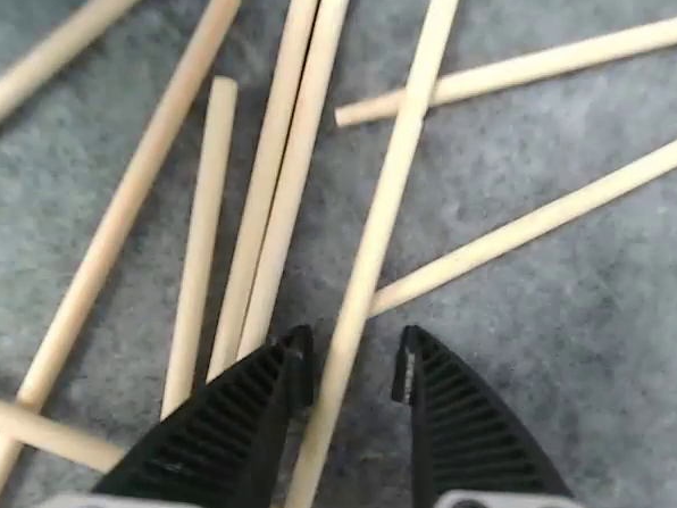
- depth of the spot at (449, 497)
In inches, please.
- 2.9 in
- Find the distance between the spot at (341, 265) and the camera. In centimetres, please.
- 13.3 cm
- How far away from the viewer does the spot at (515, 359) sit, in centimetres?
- 13.7 cm
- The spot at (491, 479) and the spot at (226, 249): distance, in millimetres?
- 80 mm
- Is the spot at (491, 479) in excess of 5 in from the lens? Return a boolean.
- false
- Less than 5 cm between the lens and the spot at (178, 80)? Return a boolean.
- false
